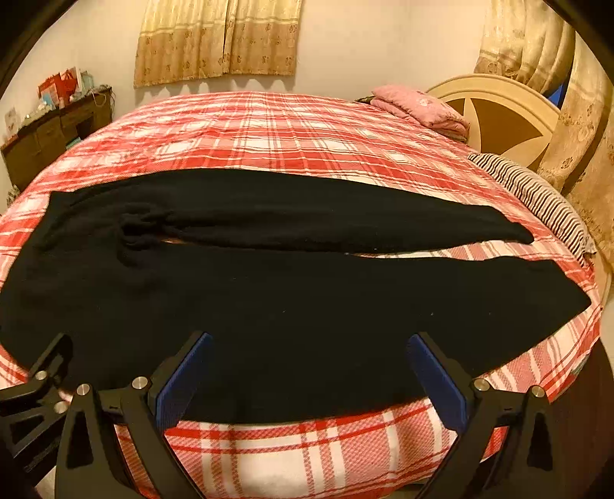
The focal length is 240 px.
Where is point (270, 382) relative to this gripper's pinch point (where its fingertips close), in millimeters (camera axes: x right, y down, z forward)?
(-28, 46, 21)

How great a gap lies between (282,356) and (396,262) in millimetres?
150

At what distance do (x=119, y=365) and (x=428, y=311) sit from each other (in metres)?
0.272

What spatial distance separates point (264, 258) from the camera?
0.218 m

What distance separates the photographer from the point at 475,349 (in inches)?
6.84

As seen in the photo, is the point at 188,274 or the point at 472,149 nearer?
the point at 188,274

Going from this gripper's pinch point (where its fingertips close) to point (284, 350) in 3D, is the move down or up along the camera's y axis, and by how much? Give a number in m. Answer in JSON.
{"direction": "down", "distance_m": 0.026}

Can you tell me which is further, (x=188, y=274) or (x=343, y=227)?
(x=343, y=227)

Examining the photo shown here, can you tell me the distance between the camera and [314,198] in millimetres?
290

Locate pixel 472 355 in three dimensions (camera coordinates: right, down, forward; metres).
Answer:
(0.153, 0.084, 0.170)

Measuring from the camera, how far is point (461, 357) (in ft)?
0.555

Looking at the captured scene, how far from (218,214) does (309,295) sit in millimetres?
136

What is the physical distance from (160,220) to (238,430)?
22.0 cm

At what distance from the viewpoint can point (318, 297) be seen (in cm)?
19.9

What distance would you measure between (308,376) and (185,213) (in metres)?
0.207

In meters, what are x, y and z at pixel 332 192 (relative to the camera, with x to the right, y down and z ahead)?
(0.031, -0.097, 0.305)

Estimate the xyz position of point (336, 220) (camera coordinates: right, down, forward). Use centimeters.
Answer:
(3.1, -5.0, 26.3)

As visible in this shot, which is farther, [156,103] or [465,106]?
[465,106]

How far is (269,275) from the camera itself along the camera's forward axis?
0.678 ft

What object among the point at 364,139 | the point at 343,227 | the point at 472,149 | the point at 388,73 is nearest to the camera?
the point at 343,227

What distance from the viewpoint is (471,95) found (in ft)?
2.971

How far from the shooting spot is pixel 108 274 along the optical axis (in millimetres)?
172

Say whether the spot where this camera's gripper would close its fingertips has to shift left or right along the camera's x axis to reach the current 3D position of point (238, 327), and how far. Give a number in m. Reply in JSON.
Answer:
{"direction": "left", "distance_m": 0.055}

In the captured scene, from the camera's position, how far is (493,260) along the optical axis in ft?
0.822

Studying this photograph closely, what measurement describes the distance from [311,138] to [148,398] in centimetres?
53.2

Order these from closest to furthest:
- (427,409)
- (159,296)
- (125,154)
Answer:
(427,409)
(159,296)
(125,154)

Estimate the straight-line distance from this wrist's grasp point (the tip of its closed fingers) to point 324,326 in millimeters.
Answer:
55
